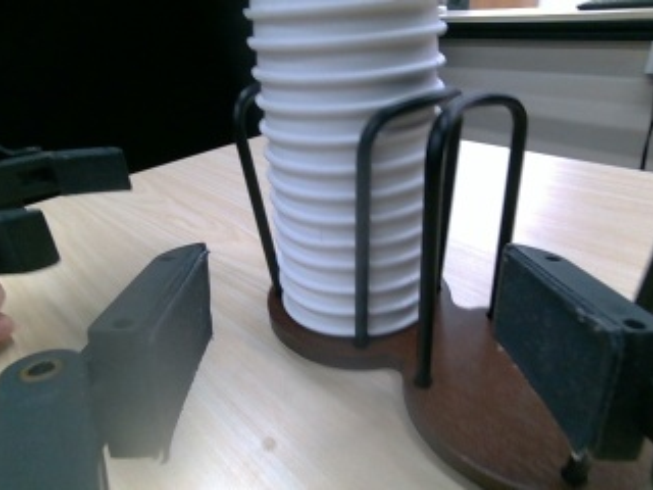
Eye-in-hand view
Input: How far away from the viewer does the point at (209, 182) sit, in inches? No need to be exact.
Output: around 19 in
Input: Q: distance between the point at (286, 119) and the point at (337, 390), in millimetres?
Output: around 128 mm
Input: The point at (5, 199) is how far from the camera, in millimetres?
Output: around 221 mm
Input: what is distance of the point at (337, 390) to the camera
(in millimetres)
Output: around 213 mm
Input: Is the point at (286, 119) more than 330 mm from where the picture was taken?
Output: no
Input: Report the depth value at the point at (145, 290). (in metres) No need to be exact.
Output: around 0.08 m
